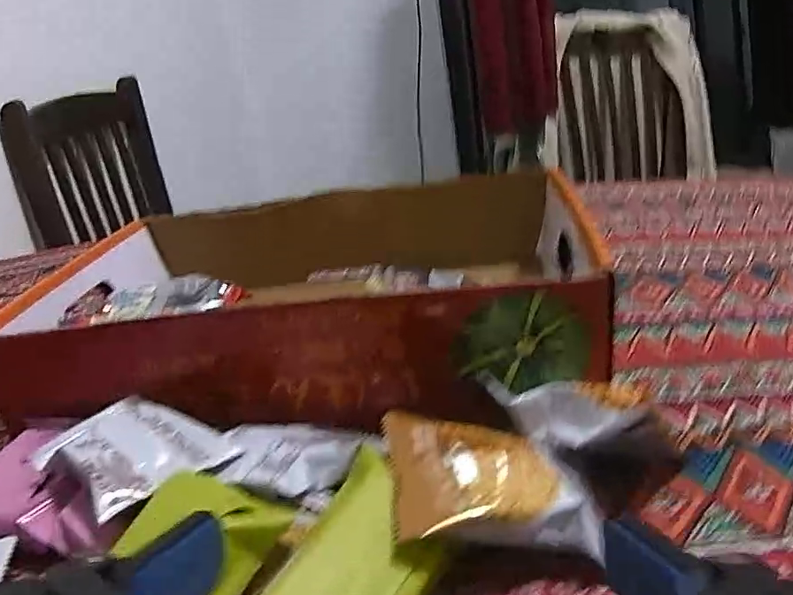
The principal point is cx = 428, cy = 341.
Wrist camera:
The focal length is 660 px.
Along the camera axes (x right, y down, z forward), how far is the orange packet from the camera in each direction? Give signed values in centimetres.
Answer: (1.8, 3.5, 19.9)
